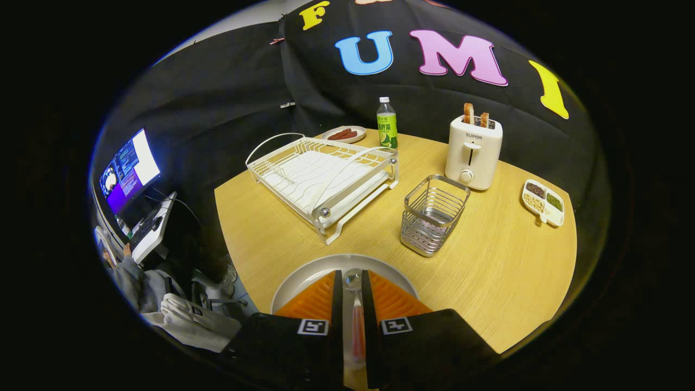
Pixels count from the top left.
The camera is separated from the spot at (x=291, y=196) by forty-one centimetres.
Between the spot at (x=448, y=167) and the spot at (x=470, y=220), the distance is sixteen centimetres.
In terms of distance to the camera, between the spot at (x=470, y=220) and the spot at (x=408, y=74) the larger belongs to the spot at (x=408, y=74).
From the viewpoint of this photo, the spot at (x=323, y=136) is seventy centimetres away.
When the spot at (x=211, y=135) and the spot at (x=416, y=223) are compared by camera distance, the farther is the spot at (x=211, y=135).
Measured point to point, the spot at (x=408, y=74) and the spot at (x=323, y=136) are forty-seven centimetres apart.
